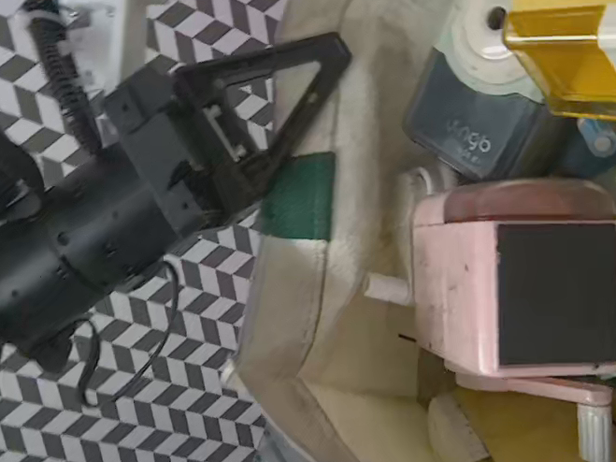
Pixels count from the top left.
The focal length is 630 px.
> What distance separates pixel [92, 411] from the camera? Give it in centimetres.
about 64.1 cm
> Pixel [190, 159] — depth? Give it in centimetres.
about 23.7 cm
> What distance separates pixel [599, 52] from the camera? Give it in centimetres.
about 18.8 cm
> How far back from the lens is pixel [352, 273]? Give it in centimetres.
about 26.8 cm
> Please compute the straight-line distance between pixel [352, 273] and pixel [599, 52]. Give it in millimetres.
about 120 mm
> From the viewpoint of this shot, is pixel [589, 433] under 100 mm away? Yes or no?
no
